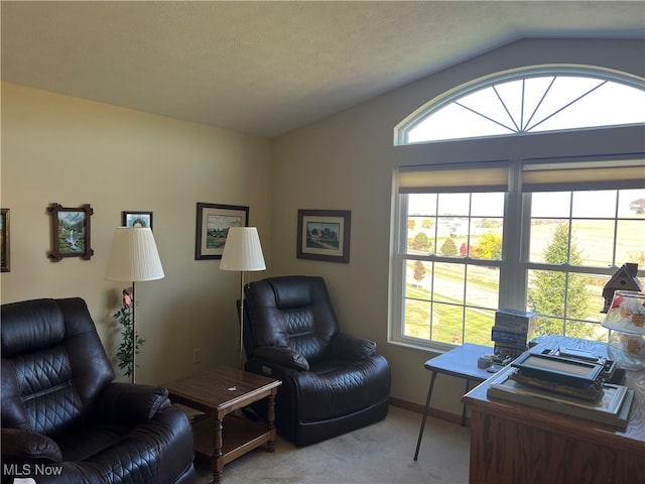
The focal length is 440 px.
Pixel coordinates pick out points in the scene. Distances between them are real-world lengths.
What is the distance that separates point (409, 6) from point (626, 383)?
83.1 inches

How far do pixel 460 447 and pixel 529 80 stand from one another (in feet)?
8.83

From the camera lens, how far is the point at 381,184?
3.80m

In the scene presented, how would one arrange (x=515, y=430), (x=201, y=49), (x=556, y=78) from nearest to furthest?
(x=515, y=430) < (x=201, y=49) < (x=556, y=78)

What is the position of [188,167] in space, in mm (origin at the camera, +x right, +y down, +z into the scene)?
(-1115, -618, 3680)

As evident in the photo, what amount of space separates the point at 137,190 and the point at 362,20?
2006mm

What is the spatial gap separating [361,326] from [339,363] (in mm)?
515

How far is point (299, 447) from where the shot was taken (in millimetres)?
2994

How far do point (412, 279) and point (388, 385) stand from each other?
2.97 ft

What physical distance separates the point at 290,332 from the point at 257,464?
107 cm

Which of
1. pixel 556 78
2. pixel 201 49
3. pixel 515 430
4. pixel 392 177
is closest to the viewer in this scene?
pixel 515 430

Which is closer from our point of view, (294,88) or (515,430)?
(515,430)

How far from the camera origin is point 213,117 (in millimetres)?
3680

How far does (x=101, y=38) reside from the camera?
2.34m

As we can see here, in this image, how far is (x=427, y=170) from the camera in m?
3.58

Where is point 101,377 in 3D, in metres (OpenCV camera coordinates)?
(-1.29, 0.79, 2.56)

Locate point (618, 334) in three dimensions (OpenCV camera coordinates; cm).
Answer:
(112, 35, 168)

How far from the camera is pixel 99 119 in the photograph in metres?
3.06

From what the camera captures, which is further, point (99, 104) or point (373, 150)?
point (373, 150)

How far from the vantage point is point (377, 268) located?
3.84 meters

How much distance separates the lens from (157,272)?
276 centimetres

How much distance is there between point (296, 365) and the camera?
10.1 ft
